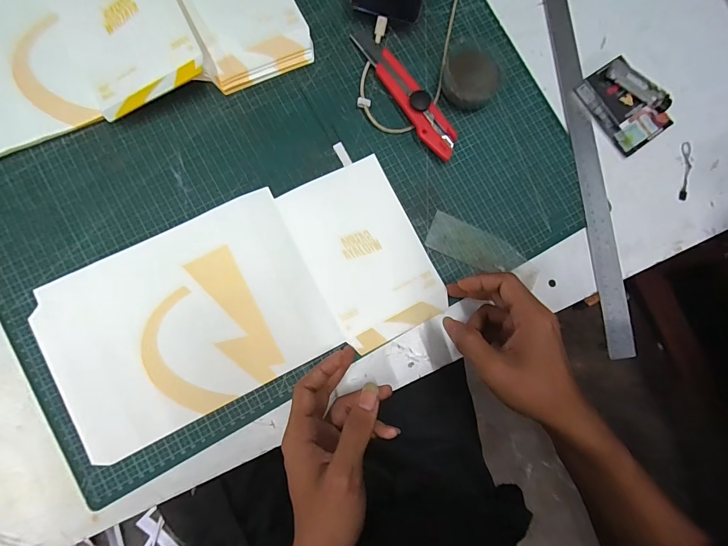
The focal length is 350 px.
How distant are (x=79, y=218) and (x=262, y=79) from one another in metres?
0.228

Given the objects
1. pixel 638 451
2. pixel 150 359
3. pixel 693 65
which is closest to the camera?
pixel 150 359

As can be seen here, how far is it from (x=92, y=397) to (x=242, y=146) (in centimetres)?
27.3

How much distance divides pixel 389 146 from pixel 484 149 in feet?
0.349

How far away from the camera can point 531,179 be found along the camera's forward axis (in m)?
0.390

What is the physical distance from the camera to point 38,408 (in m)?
0.318

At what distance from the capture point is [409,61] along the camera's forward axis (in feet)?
1.289

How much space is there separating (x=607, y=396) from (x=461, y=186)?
1068mm

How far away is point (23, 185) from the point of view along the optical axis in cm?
33.9

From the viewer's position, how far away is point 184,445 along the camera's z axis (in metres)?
0.326

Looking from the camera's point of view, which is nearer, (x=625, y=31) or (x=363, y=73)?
(x=363, y=73)

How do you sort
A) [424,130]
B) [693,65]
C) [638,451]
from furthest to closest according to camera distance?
[638,451] > [693,65] > [424,130]

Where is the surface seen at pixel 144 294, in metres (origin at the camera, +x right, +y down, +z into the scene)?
(-0.204, 0.020, 0.326)

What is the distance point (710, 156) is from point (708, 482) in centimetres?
106.9

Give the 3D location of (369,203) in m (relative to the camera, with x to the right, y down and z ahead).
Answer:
(0.005, -0.071, 0.363)

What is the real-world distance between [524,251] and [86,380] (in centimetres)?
44.1

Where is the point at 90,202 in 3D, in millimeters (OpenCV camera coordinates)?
(-266, -68, 342)

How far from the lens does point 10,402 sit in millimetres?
315

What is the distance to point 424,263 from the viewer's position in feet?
1.183

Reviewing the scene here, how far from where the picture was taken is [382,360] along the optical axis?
353 mm

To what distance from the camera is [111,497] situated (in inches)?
12.42

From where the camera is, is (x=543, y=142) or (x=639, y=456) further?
(x=639, y=456)

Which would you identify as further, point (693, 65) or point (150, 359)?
point (693, 65)
